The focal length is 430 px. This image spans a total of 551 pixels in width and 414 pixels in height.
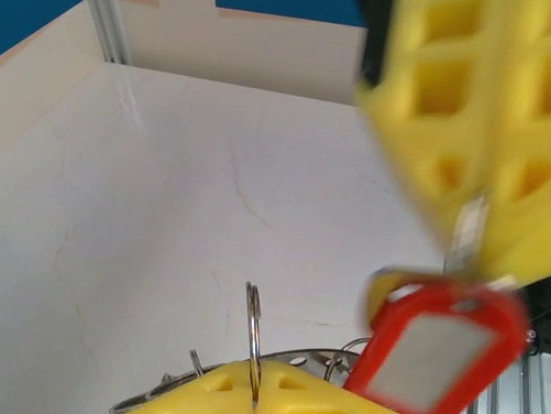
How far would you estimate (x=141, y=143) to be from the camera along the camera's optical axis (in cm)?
70.9

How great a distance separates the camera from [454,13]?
0.078 meters

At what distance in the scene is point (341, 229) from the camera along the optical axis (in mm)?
584

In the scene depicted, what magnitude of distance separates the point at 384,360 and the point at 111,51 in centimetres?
94.9

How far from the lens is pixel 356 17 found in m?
0.705

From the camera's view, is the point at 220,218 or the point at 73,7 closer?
the point at 220,218

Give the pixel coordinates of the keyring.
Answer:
(253, 315)

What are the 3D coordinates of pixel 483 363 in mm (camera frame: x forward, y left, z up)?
(71, -34, -26)

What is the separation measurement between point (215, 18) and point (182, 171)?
0.313 metres

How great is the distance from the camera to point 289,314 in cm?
49.5

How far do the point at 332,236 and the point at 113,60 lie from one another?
629 mm

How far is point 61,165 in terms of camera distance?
670mm

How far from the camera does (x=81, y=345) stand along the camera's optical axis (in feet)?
1.519

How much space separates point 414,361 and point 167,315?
1.484 ft

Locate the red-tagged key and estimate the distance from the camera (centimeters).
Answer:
(437,345), 7.2 centimeters

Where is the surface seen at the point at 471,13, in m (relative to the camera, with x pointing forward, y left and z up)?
(0.077, -0.034, 0.033)

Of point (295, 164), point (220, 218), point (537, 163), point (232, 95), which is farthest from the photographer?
point (232, 95)

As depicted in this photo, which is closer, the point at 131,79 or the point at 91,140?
the point at 91,140

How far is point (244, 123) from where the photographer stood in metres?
0.746
